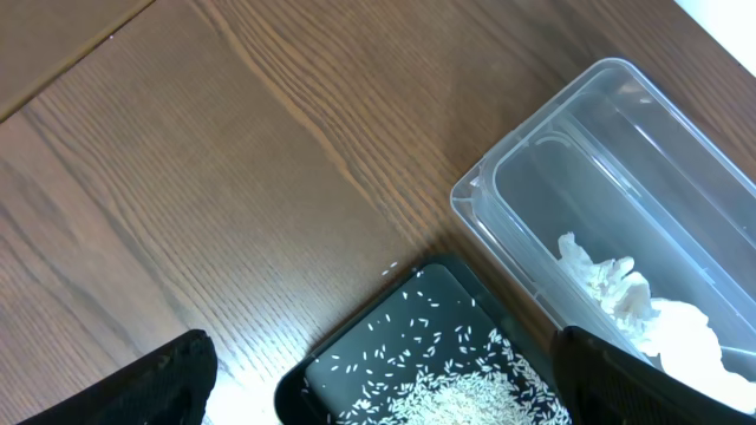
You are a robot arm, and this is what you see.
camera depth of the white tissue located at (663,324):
297 mm
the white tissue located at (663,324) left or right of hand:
right
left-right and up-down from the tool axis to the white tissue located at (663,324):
right: 222 mm / down: 136 mm
